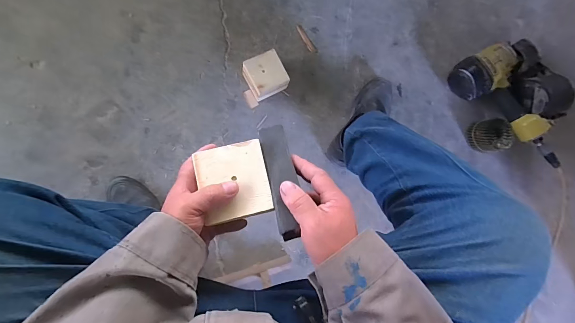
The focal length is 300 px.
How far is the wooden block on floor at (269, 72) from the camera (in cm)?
78.0
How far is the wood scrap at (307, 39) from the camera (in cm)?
83.6
